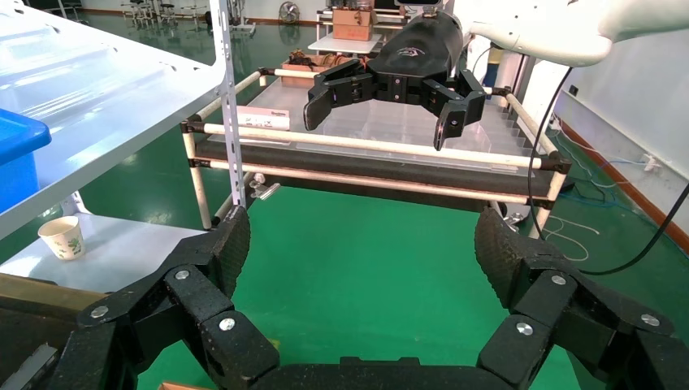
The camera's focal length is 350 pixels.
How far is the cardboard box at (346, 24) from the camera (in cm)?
302.4
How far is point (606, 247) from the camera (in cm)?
181.7
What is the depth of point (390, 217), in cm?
78.0
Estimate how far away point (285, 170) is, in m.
0.949
